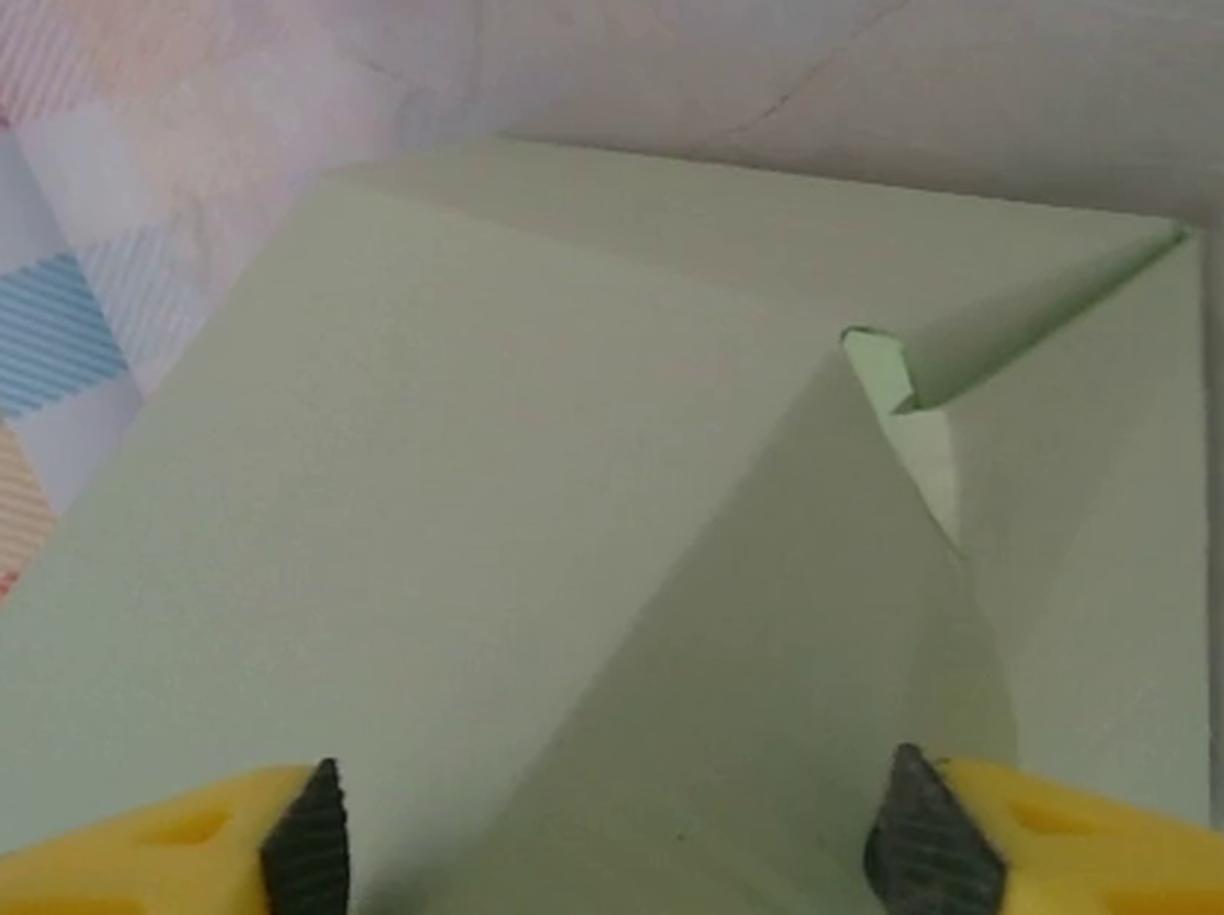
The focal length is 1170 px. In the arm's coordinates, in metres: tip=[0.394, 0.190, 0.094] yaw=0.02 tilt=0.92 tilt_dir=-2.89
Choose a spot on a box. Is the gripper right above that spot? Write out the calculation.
Box: pixel (555, 439)
Going straight down, the gripper lands at: (797, 690)
Gap right in the image ≈ -0.037 m
Gap up in the image ≈ 0.005 m
Image right, in the arm's axes = (cos(yaw), sin(yaw)) = (cos(0.02), sin(0.02)) = (1.000, 0.020)
Image up, in the arm's axes = (-sin(yaw), cos(yaw)) = (-0.020, 1.000)
Move = gap right × image right + gap up × image up = -0.037 × (1.000, 0.020) + 0.005 × (-0.020, 1.000) = (-0.037, 0.004) m
Goal = tip + move = (0.394, 0.190) + (-0.037, 0.004) = (0.357, 0.194) m
Distance to move = √((-0.037)² + 0.004²) = 0.037 m
Lined up (within 0.02 m)? 0.037 ≥ 0.02, so no
